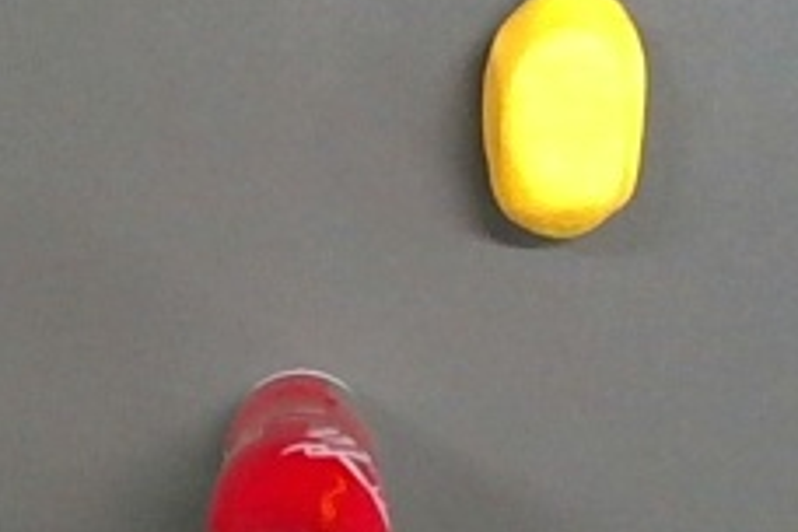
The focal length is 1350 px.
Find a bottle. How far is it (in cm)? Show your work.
Position in the image: (299, 519)
Opposite edges: (211, 530), (386, 530)
Size in pixels = 386 − 211 = 175 px
Physical size ≈ 4.7 cm
Depth = focal length × physical size / size in pixels = 1350 × 4.7 / 175 = 36.3 cm
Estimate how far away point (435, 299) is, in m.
0.479
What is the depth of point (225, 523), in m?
0.368
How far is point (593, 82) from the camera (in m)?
0.425
